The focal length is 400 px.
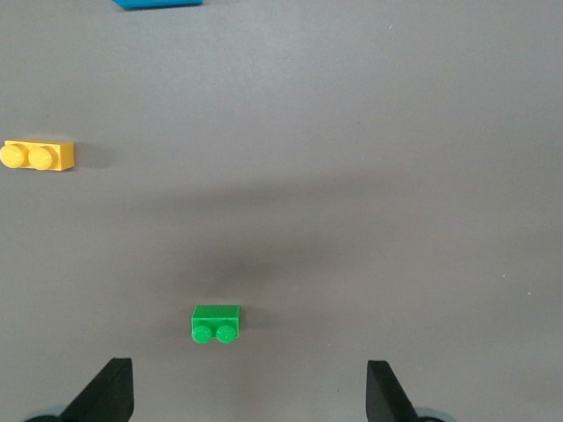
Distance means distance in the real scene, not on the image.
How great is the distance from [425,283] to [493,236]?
11.5 centimetres

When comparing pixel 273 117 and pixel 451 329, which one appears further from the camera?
pixel 451 329

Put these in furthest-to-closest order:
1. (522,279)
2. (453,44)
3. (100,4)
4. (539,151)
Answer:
(522,279)
(539,151)
(453,44)
(100,4)

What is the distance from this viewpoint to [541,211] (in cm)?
56.6

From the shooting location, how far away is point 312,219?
54.8 centimetres

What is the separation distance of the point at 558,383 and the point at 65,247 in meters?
0.78

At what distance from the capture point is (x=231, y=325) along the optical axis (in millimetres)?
546

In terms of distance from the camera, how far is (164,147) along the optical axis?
0.51 metres

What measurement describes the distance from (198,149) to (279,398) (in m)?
0.40

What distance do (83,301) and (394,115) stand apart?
0.49m

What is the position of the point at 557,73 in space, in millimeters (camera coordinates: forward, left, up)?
(520, -355, 177)

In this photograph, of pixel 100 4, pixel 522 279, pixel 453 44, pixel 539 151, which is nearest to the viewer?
pixel 100 4

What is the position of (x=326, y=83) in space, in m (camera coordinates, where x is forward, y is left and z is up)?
(0.505, -0.056, 0.159)

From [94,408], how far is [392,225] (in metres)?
0.49

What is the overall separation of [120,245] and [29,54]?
10.05 inches

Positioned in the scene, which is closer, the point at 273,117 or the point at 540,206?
the point at 273,117

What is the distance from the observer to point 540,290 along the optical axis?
598 mm

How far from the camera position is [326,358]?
0.60m

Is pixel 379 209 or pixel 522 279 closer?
pixel 379 209

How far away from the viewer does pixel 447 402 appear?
2.096ft

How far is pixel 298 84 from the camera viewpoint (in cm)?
50.3

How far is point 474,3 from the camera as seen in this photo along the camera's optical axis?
1.616 feet

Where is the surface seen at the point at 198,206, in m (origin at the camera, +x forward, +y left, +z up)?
(0.533, 0.110, 0.005)
